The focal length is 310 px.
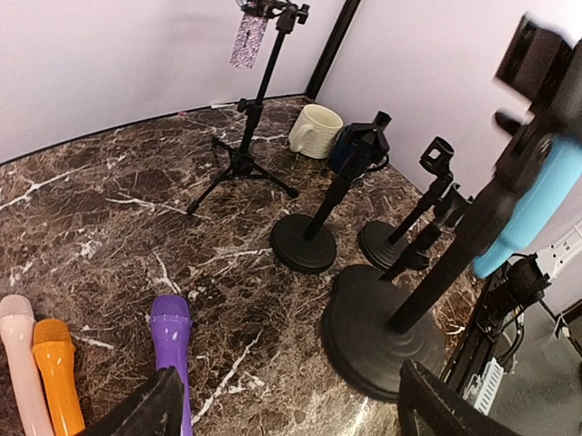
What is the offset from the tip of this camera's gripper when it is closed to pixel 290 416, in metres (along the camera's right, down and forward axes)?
(0.006, 0.176, 0.221)

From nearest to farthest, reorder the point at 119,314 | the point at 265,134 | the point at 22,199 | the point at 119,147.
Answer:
the point at 119,314, the point at 22,199, the point at 119,147, the point at 265,134

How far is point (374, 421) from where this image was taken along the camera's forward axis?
0.334 meters

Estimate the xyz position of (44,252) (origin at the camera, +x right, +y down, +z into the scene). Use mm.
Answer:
(-323, 44, 333)

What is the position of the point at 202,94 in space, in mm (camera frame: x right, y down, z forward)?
(-186, -287, 661)

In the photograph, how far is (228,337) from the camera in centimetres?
35.9

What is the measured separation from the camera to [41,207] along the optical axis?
1.214 ft

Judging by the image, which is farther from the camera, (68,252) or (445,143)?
(445,143)

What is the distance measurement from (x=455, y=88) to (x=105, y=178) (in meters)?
0.788

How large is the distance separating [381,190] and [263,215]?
0.311 m

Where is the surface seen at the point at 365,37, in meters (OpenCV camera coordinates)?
(0.231, -0.514, 0.762)

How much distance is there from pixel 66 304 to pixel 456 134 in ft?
2.835

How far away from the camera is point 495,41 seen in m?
0.529

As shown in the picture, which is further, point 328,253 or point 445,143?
point 328,253

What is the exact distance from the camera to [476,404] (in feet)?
1.253

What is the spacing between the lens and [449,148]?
15.80 inches

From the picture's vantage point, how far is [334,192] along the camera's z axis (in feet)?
1.321

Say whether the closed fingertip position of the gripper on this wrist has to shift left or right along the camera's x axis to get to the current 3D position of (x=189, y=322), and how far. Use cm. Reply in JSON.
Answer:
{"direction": "left", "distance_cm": 10.5}

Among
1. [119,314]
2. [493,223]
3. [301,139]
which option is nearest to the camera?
[493,223]

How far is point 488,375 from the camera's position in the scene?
1.400 feet

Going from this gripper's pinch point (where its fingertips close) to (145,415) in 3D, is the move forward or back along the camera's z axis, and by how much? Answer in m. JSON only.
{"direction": "back", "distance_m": 0.028}

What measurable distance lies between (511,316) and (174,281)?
0.666 m

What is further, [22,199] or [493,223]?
[22,199]

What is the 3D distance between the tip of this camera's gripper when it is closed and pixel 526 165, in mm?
149

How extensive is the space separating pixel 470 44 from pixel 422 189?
1.365 feet

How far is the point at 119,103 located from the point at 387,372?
0.613 meters

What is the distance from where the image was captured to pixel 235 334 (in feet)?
1.196
